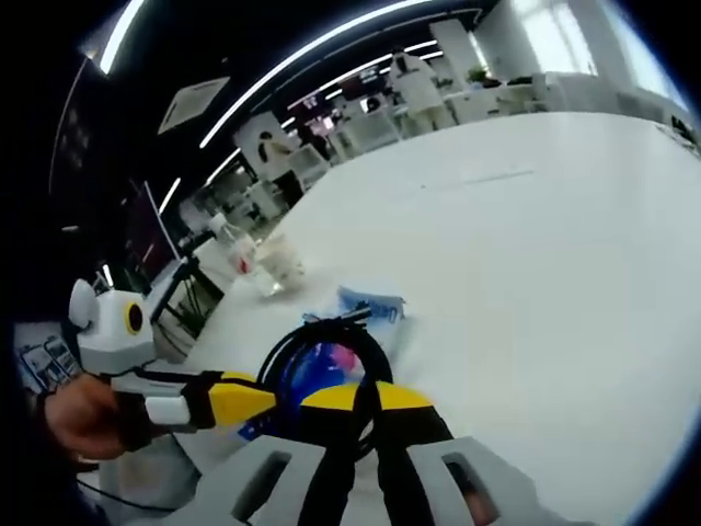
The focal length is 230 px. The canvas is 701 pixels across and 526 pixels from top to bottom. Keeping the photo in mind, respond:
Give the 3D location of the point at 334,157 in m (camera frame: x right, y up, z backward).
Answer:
(-0.351, 1.550, -2.799)

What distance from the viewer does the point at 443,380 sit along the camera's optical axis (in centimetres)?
17.2

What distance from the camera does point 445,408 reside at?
154 millimetres

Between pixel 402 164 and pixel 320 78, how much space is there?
402.2cm

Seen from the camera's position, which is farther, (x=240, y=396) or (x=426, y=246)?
(x=426, y=246)

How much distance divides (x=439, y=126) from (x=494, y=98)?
99.7cm

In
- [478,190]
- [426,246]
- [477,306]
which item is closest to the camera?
[477,306]

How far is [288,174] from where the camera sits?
2820 millimetres

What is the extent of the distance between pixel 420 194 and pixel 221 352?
0.488 meters

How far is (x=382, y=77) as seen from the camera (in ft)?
7.589

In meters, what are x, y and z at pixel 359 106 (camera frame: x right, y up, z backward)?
(-0.018, 2.333, -2.634)

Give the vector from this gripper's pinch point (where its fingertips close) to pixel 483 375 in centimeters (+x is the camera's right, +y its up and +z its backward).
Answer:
(8.8, -2.7, -2.9)

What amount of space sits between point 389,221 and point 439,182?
0.496 feet

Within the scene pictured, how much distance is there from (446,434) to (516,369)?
0.128 meters

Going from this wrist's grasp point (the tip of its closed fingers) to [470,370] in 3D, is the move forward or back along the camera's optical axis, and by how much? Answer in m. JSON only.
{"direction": "forward", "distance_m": 0.038}

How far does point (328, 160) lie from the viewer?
100.65 inches

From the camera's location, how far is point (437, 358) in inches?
7.47

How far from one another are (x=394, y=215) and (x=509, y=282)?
25.4 centimetres

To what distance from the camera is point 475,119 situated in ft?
7.272

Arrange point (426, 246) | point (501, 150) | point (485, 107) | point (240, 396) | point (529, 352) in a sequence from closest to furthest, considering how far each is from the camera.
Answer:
point (240, 396), point (529, 352), point (426, 246), point (501, 150), point (485, 107)

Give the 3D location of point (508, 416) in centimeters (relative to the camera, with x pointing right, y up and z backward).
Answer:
(10.9, -10.6, -12.2)

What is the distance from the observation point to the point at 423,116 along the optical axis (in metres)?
2.208

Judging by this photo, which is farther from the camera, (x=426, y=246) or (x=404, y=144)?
(x=404, y=144)

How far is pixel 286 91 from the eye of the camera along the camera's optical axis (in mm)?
3205

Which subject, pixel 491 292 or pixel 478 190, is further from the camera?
pixel 478 190

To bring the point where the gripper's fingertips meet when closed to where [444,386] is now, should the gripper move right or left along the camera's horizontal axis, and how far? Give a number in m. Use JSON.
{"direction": "right", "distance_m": 0.058}

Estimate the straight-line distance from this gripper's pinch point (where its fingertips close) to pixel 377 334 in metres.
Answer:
0.097
